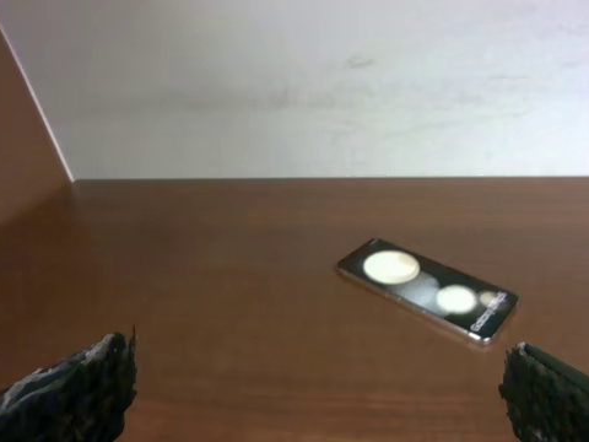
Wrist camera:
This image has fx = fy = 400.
Input: Checking: how far is the spot at <333, 348> from the spot at <488, 141> in cm? No need to be exact.
Output: 40
Input: How far does the camera sit from the spot at <487, 232> in cm? No need to be exact.
Output: 45
Input: I need to know if the spot at <568, 362> is closer than 50 cm to the camera. (Y/N)
Output: Y
Input: Between the spot at <556, 308> and the spot at <488, 141>, which is further from where the shot was taken?
Output: spot at <488, 141>
